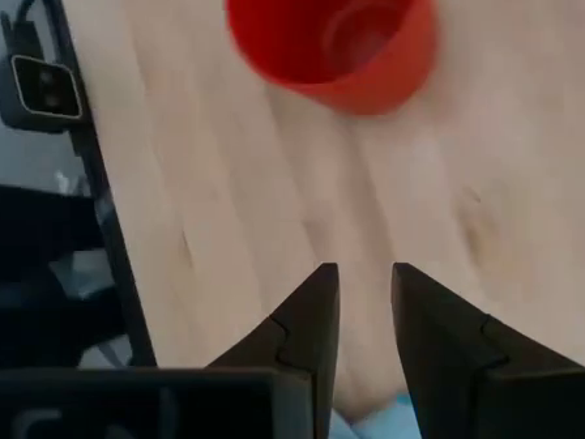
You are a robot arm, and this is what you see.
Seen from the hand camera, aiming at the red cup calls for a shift up.
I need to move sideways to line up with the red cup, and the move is 1.0 cm left.
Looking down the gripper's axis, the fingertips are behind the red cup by 18.1 cm.
